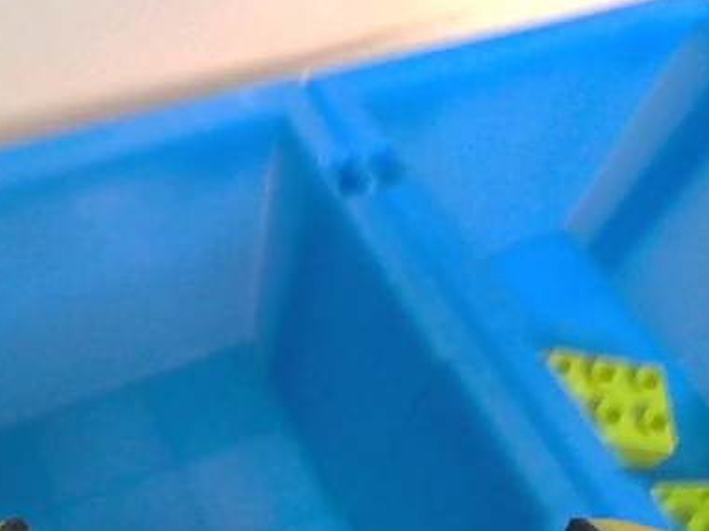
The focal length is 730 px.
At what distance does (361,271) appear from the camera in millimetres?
173

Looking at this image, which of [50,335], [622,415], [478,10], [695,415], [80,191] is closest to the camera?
[80,191]

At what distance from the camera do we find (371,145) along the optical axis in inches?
7.24

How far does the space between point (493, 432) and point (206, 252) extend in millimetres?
103

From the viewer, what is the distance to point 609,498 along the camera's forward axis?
139 mm

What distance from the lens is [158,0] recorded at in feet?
0.947

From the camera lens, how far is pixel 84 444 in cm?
23.1

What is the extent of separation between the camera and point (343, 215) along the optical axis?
0.570 ft

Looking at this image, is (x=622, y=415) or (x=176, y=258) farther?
(x=622, y=415)

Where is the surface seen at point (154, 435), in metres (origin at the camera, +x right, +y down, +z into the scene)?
(-0.067, 0.057, 0.238)

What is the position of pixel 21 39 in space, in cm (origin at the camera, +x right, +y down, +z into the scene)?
(-12.5, -8.5, 26.3)

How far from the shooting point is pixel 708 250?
0.274 m

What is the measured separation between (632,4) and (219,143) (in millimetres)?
148

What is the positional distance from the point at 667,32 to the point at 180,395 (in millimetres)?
202

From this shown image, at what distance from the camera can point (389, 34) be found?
394 mm

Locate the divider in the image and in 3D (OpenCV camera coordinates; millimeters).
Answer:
(339, 289), at (-4, 6, 188)

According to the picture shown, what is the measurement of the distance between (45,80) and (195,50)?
0.224 ft

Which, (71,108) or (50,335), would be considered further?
(71,108)
